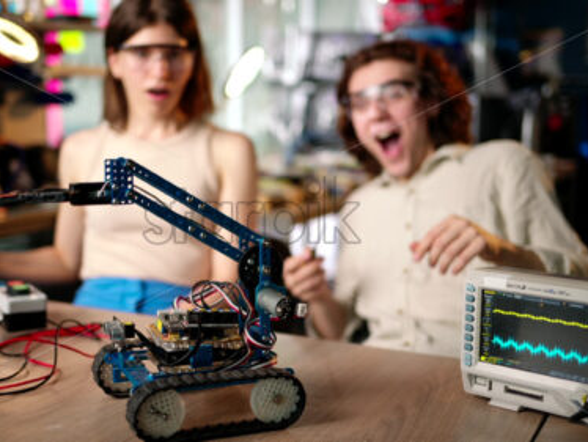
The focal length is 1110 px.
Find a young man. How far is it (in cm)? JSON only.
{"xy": [426, 208], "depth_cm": 213.5}
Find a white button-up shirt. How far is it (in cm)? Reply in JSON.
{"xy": [426, 203], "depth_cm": 213.9}
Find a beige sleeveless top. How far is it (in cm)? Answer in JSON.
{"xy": [131, 222], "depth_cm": 190.3}
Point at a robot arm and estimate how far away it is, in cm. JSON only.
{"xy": [128, 192], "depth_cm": 152.4}
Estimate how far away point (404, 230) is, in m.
2.152
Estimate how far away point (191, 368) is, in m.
1.515
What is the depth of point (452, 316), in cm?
204.7
